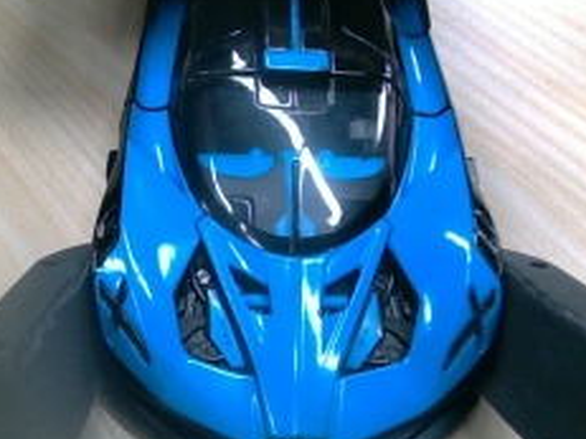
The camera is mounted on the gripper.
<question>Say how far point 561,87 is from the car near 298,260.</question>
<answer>0.109 m</answer>
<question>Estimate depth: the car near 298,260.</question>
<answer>0.077 m</answer>
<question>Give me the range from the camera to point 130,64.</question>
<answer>0.146 m</answer>
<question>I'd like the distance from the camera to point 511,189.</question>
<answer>0.132 m</answer>
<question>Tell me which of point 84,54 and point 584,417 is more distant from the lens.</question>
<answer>Point 84,54</answer>
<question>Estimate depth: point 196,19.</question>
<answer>0.092 m</answer>
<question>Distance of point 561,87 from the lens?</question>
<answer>0.151 m</answer>
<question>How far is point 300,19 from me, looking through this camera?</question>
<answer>0.091 m</answer>
